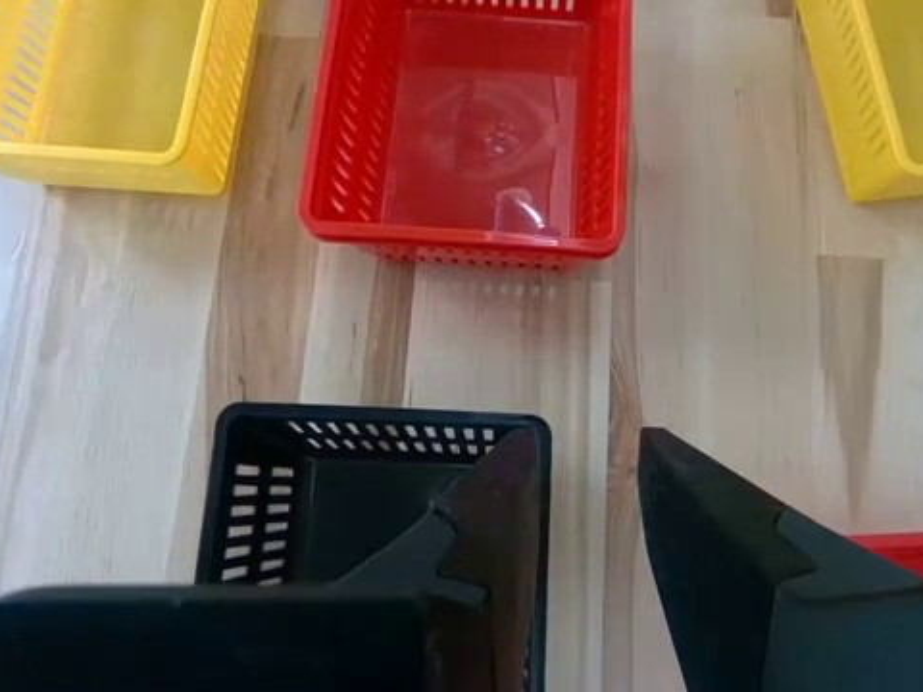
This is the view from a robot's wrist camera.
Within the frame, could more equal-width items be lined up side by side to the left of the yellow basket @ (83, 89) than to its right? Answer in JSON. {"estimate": "no"}
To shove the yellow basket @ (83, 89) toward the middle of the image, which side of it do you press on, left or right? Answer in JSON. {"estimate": "left"}
